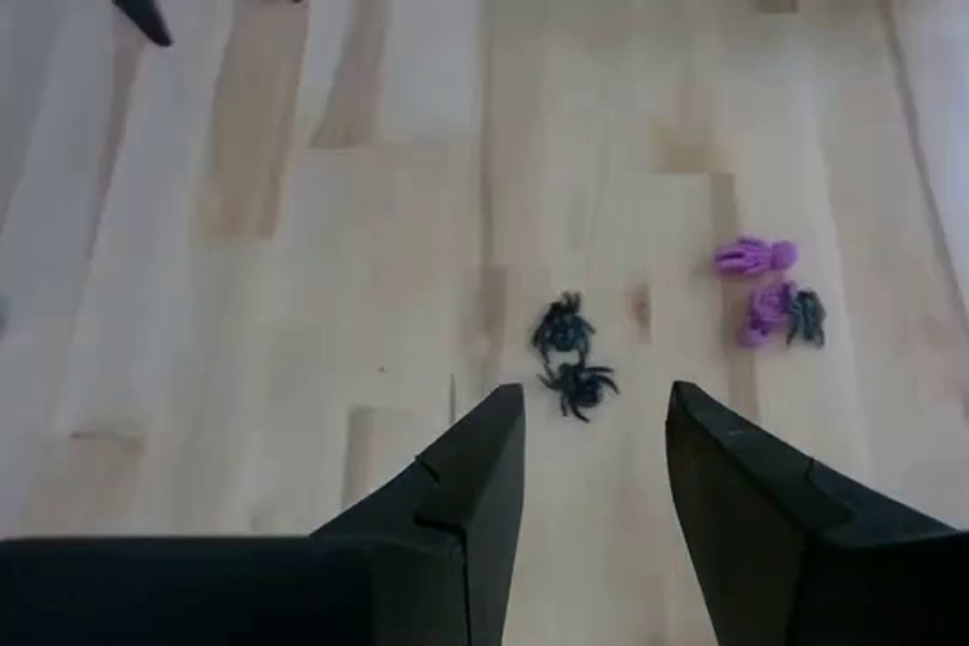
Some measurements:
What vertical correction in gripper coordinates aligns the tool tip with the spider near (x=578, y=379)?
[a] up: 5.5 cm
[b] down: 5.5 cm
b
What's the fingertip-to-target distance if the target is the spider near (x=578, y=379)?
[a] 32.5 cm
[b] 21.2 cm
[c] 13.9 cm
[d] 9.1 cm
c
